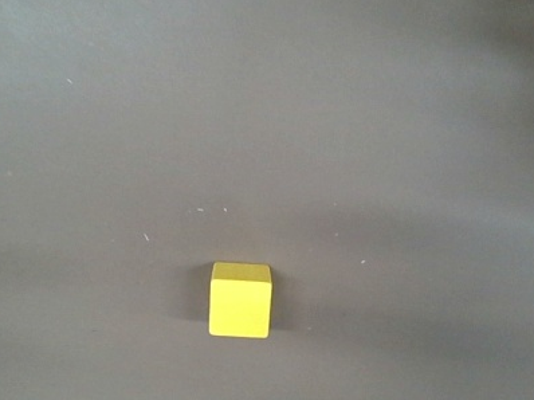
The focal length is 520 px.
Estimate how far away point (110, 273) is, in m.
0.47
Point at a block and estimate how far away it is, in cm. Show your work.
Position in the image: (239, 301)
Edges: (240, 263), (240, 337)
Span in the image = 337 − 263 = 74 px
True span ≈ 6.3 cm
Depth = focal length × true span / span in the image = 520 × 6.3 / 74 = 44.3 cm
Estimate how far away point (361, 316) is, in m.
0.48
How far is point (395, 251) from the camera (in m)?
0.46
